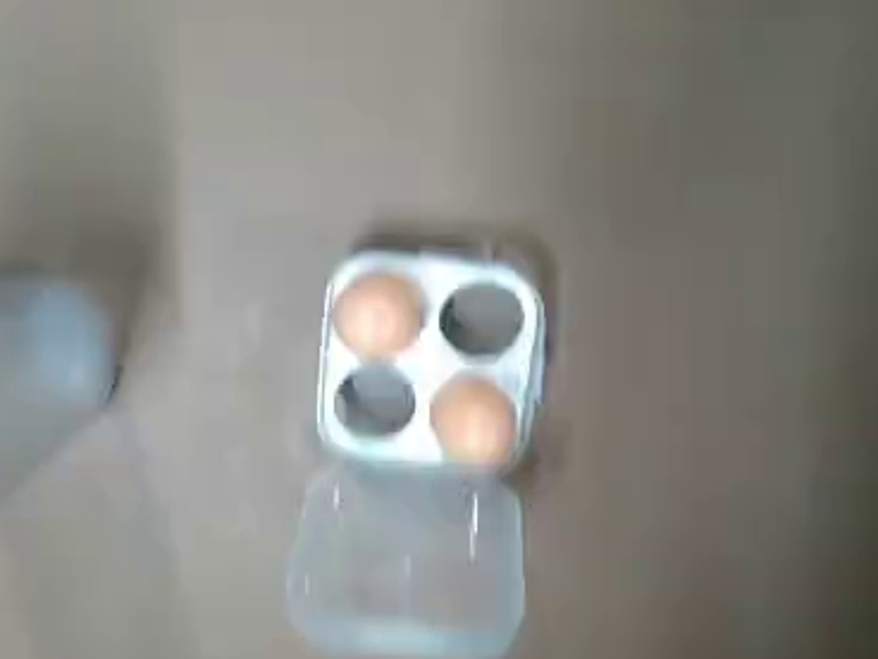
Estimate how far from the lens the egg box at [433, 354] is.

17.7 in.

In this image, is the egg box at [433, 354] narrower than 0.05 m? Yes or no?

No.

